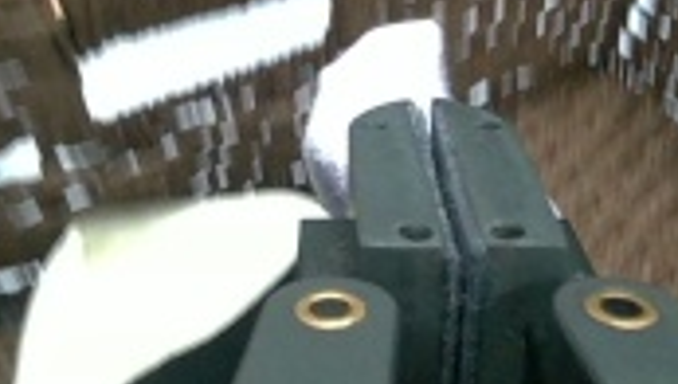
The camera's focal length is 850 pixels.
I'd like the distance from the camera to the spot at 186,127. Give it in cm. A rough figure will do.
24

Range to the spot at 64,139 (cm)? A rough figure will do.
22

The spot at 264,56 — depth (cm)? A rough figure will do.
24

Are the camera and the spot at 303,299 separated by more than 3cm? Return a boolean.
True

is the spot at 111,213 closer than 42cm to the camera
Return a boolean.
True

